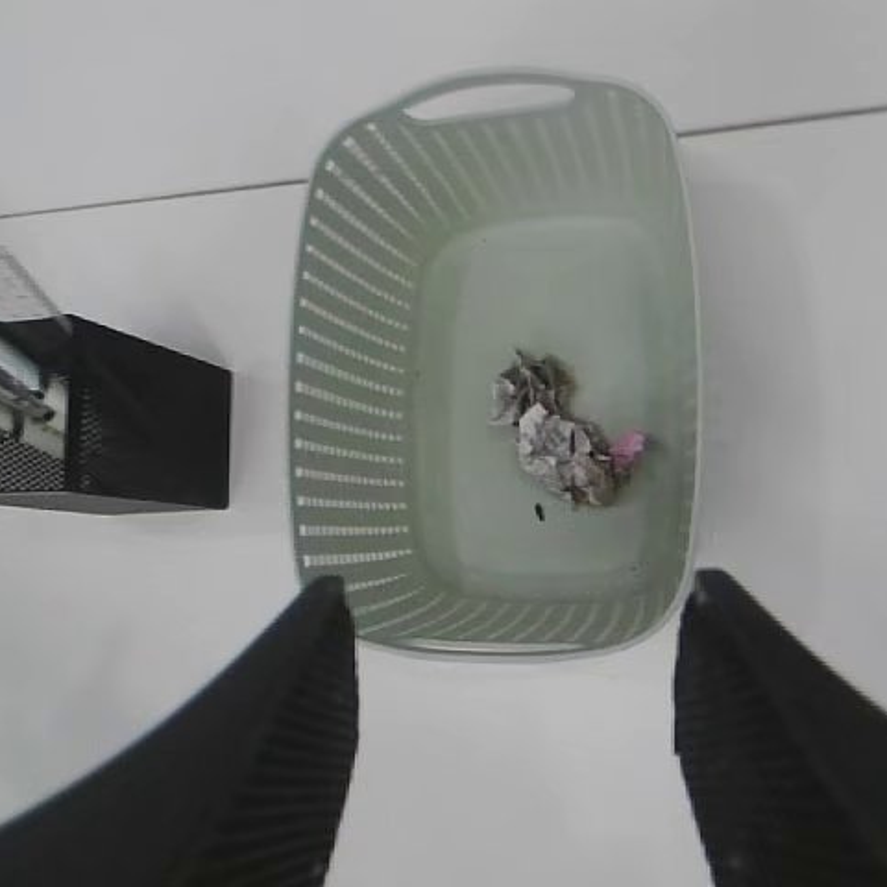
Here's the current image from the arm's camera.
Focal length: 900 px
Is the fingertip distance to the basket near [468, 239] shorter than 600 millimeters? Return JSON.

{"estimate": true}

